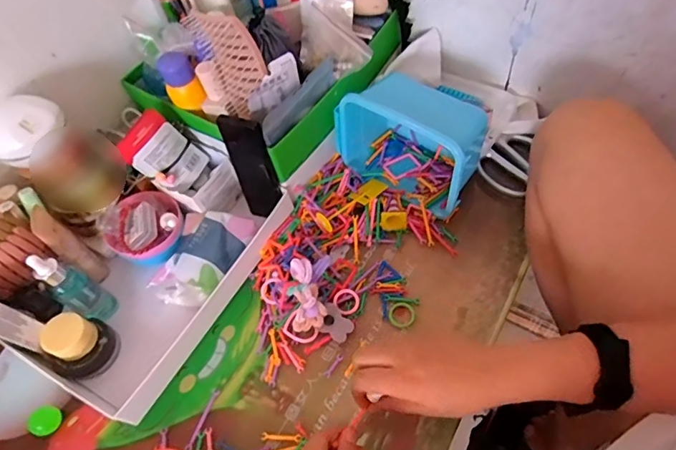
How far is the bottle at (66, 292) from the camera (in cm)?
52.0
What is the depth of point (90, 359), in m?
0.491
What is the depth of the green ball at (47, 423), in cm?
50.1
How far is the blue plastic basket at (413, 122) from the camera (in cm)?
60.8
